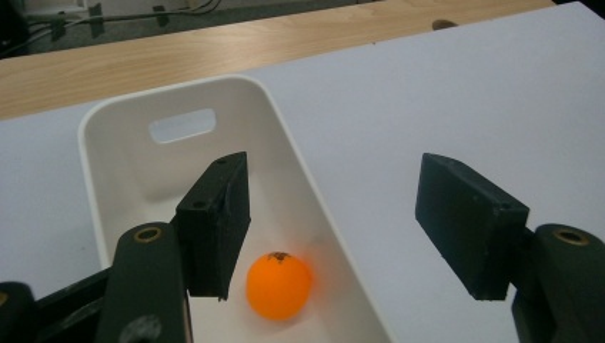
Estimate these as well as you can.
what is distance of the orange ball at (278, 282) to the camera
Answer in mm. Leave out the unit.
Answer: 195
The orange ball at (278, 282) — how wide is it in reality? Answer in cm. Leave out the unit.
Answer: 4.1
